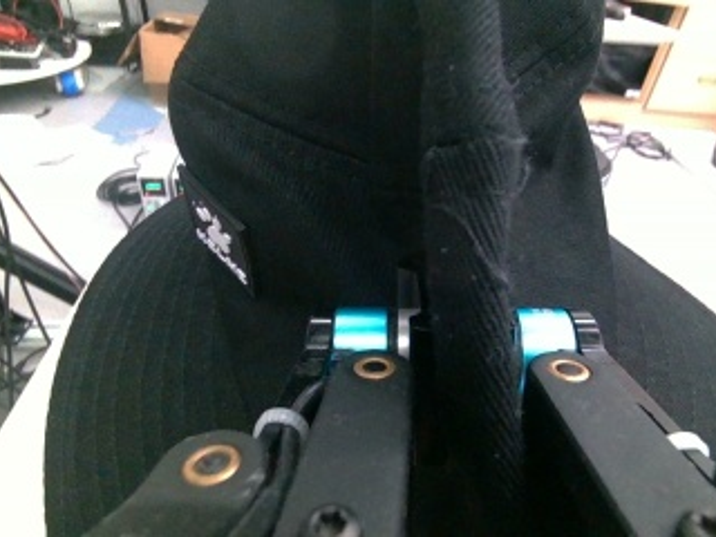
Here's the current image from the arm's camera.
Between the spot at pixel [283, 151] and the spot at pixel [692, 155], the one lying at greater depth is the spot at pixel [692, 155].
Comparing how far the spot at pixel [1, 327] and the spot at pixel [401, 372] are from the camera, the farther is the spot at pixel [1, 327].
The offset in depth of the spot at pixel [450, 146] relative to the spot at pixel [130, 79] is -248.8 cm.
